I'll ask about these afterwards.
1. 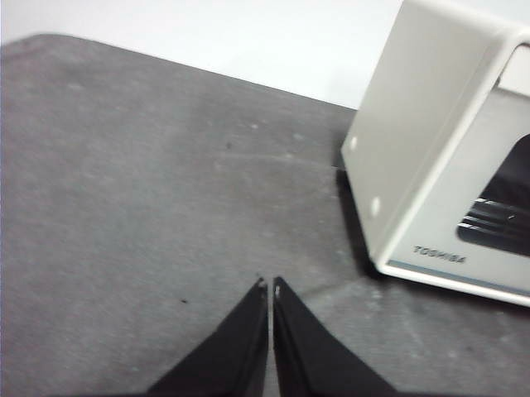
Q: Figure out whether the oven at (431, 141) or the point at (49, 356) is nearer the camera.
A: The point at (49, 356).
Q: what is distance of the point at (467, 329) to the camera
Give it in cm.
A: 30.0 centimeters.
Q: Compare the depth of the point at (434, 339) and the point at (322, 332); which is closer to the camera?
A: The point at (322, 332).
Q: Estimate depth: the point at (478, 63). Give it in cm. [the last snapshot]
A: 21.4 centimeters.
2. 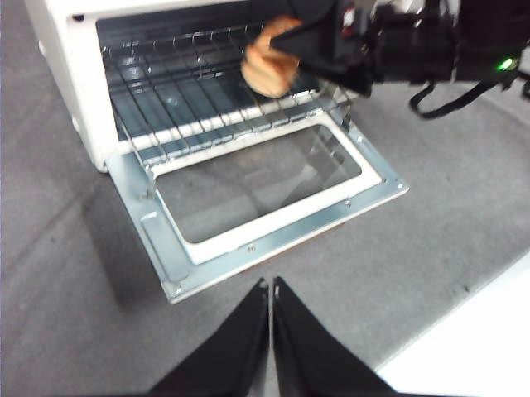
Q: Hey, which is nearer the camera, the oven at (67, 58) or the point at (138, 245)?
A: The oven at (67, 58).
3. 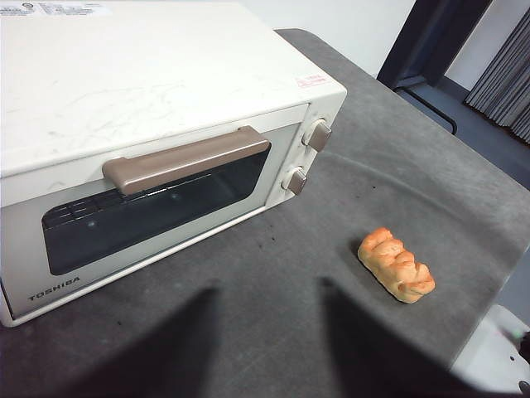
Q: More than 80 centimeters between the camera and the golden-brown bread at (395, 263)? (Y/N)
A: N.
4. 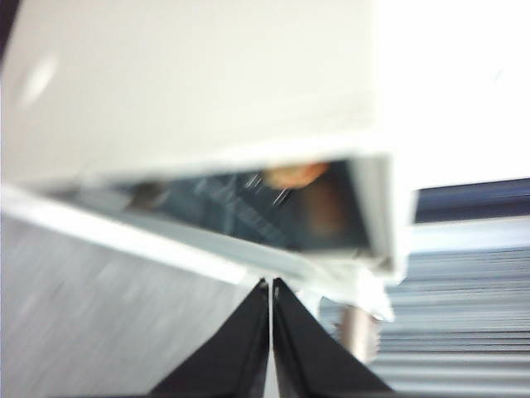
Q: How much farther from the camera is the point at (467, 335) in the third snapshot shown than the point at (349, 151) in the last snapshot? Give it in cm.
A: 38.6 centimeters.
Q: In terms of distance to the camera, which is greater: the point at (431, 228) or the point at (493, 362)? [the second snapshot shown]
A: The point at (431, 228).
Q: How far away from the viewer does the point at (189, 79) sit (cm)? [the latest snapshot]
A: 13.6 centimeters.
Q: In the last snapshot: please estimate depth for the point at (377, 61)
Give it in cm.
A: 11.5 centimeters.
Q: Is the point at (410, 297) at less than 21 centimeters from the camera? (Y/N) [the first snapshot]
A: N.
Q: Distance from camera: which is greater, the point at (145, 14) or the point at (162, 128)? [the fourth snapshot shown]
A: The point at (145, 14).
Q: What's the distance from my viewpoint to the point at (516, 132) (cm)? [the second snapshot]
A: 61.1 centimeters.
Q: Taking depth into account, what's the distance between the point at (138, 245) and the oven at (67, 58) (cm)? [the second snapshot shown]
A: 18.2 centimeters.
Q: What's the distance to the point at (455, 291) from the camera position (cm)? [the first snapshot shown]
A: 33.7 centimeters.
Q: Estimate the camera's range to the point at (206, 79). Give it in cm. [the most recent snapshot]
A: 13.3 centimeters.
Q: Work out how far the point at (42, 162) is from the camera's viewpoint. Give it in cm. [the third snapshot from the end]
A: 39.8 centimeters.
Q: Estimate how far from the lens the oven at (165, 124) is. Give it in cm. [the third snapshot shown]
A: 28.3 centimeters.
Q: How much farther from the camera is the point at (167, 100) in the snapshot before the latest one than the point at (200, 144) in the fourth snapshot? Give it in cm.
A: 17.7 centimeters.
